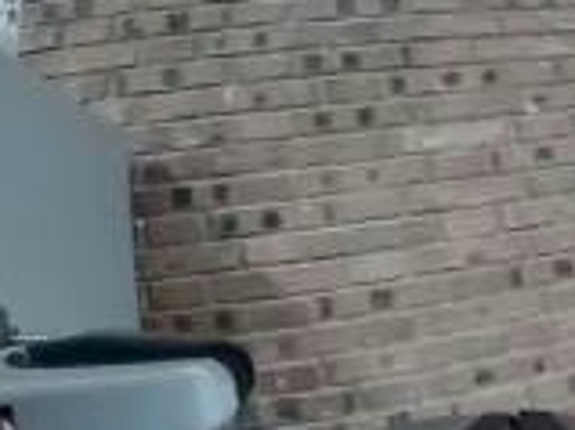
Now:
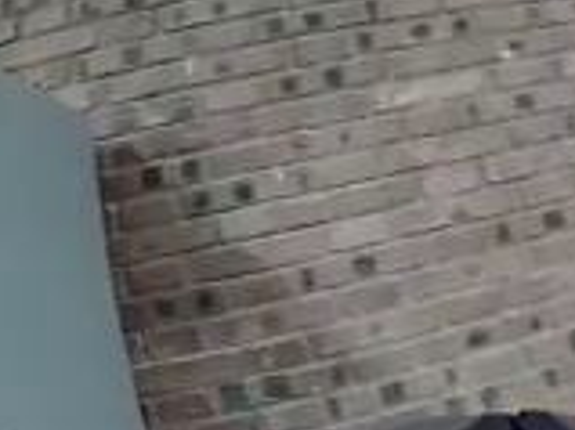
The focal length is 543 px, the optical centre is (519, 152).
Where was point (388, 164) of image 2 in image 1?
[412, 203]
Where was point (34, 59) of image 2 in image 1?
[73, 70]
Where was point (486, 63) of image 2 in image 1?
[510, 114]
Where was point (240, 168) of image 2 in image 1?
[269, 196]
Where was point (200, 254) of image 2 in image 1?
[223, 276]
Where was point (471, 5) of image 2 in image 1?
[500, 57]
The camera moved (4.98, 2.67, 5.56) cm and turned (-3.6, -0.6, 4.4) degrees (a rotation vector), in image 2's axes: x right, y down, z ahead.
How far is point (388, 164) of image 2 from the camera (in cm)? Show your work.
Same point in image 1: (412, 203)
Lens distortion: small
Corrected for the turn = (412, 203) rotated by (3.6, 0.6, -4.4) degrees = (421, 176)
Disparity in x = 421 - 388 = 33 px
Pixels from centre = 421 - 519 = -98 px
Depth = (focal length × move right - pixels from centre × move ahead) / disparity = (543 × 4.98 - (-98) × 5.56) / 33 = (2704.14 - (-544.88)) / 33 = 3249.02 / 33 = 98.5 cm
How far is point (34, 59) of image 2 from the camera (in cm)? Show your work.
Same point in image 1: (73, 70)
Lens distortion: too large to triangulate
Depth ≈ 84.0 cm
